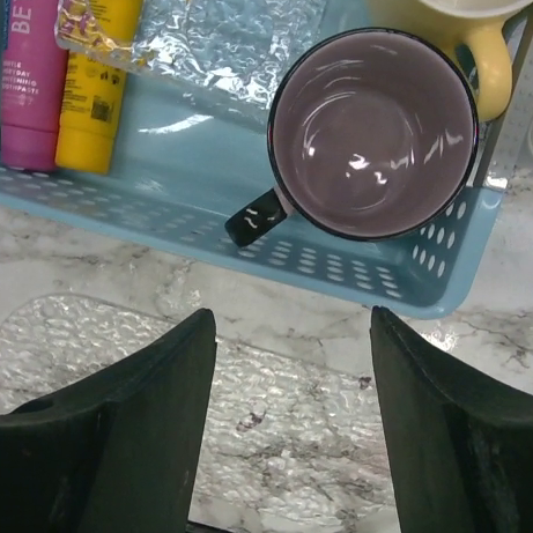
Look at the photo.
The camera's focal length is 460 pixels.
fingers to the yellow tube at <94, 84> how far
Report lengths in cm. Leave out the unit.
19.0
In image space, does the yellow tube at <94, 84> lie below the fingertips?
no
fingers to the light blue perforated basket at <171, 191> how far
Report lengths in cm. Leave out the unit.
17.1
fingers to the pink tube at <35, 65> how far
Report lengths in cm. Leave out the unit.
20.8
